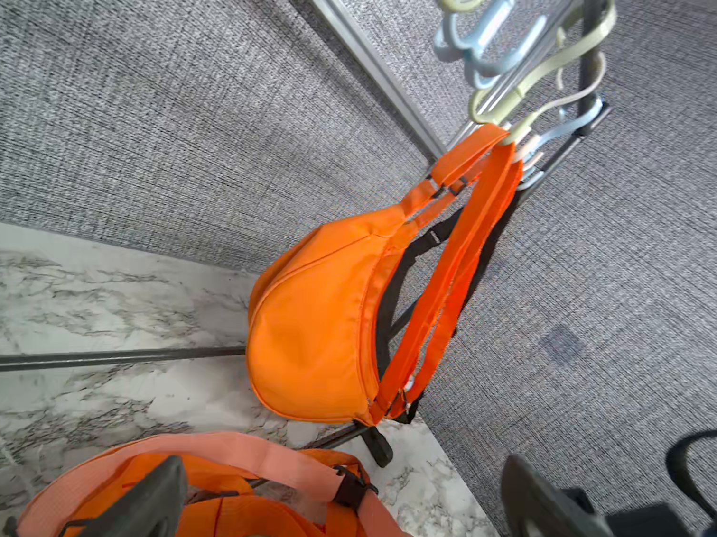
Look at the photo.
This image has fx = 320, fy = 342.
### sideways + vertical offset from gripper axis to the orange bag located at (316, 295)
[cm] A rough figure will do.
Left 2 cm, then down 8 cm.

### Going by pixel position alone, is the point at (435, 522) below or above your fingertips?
Below.

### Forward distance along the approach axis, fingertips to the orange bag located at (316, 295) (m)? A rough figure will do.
0.25 m.

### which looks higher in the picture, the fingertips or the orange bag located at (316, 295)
The orange bag located at (316, 295).

